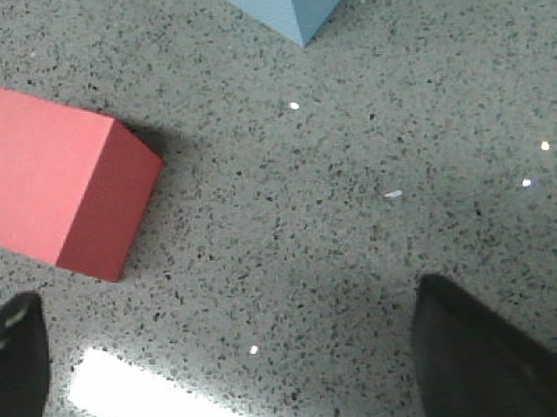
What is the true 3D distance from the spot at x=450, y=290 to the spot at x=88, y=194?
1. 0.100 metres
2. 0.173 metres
2. 0.173 metres
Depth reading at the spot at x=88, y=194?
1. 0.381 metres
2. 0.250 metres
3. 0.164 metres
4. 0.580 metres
2. 0.250 metres
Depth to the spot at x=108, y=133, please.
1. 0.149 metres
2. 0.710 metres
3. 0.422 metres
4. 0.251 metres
4. 0.251 metres
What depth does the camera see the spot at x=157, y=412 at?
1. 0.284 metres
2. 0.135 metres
1. 0.284 metres
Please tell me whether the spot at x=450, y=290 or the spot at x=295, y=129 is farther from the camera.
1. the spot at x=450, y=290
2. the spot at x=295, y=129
2. the spot at x=295, y=129
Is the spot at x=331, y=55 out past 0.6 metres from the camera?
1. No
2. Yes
1. No
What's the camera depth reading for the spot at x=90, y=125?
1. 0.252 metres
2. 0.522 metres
1. 0.252 metres
